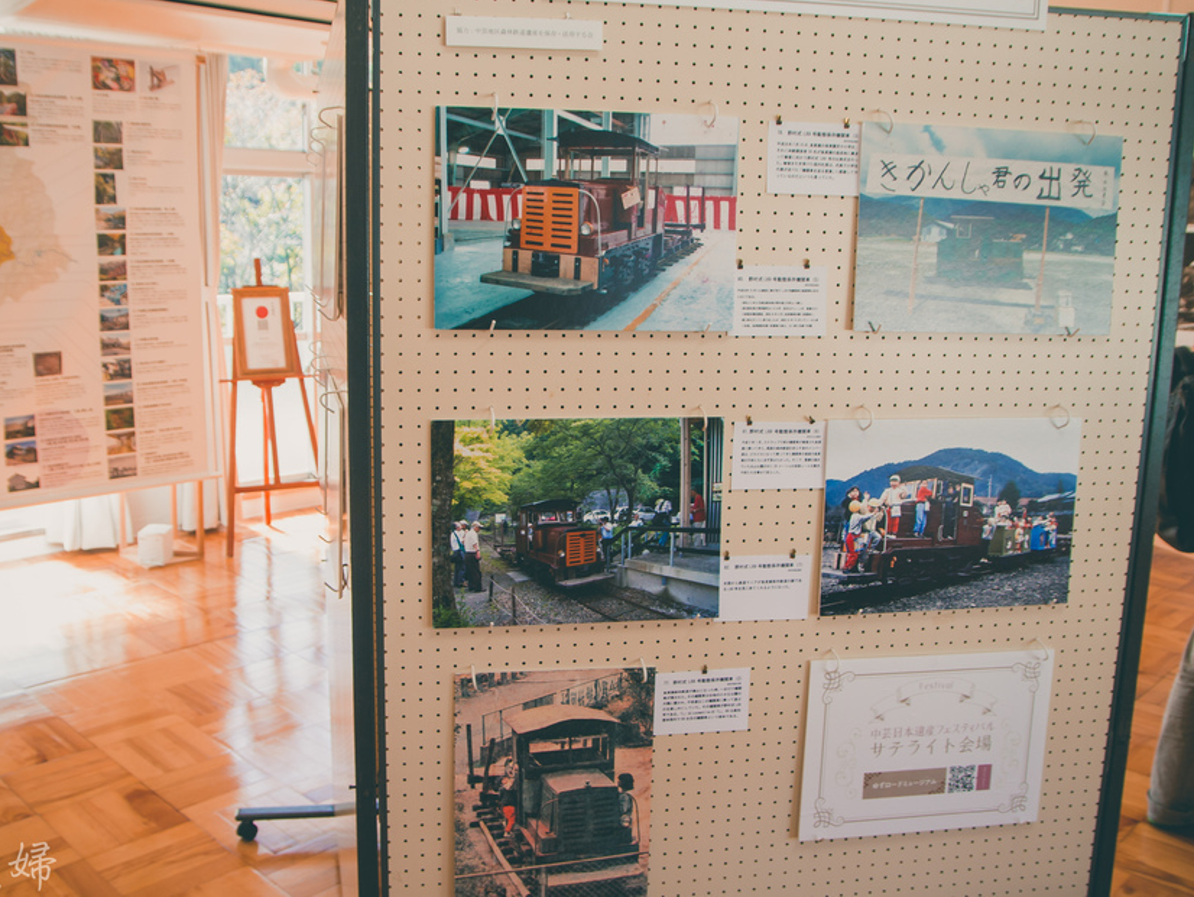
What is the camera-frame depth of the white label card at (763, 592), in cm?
131.5
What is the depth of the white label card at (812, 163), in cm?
125.8
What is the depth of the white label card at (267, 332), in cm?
464.5
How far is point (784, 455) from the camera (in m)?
1.301
